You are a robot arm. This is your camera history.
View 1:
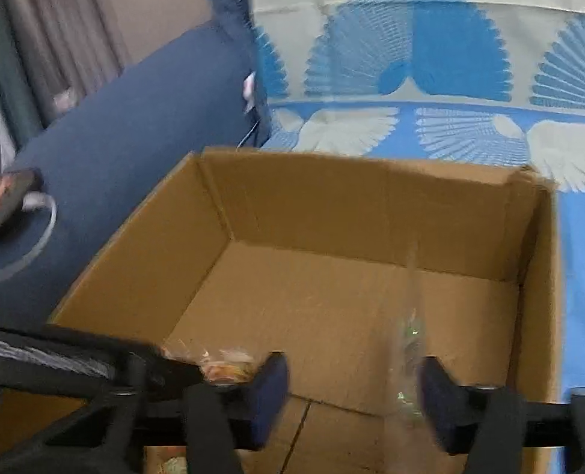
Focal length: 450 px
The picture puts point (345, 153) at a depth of 554 mm.
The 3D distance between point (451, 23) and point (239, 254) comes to 373 mm.
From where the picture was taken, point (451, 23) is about 482 mm away.
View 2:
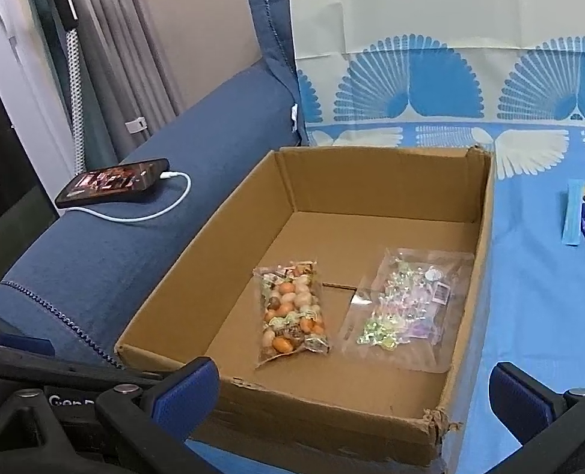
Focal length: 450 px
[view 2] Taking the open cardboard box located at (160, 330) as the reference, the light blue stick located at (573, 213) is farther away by 80 mm.
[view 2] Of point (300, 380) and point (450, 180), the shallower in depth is point (300, 380).
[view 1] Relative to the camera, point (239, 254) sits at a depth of 412 mm.
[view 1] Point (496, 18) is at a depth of 455 mm.
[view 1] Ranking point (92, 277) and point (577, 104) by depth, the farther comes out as point (577, 104).
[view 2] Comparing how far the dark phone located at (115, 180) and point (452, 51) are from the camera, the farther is point (452, 51).
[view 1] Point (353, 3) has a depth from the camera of 516 mm.
